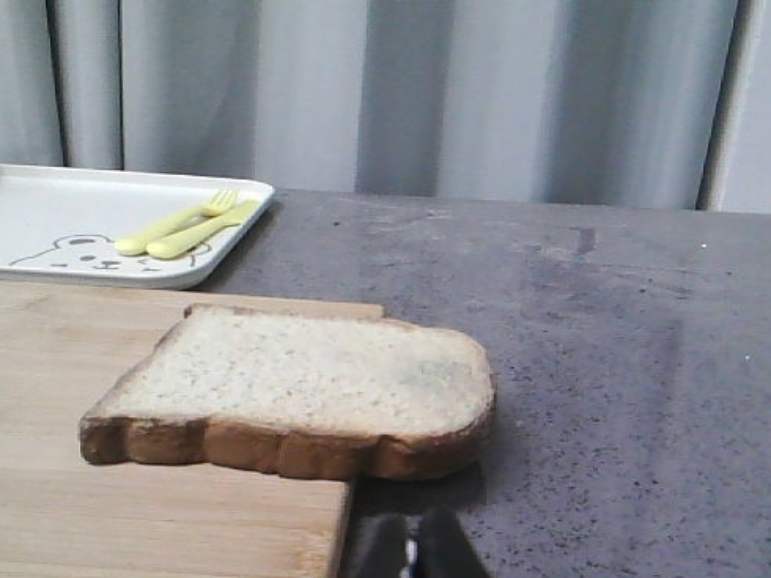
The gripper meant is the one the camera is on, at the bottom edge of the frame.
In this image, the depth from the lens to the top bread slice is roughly 28.8cm.
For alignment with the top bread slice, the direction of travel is left.
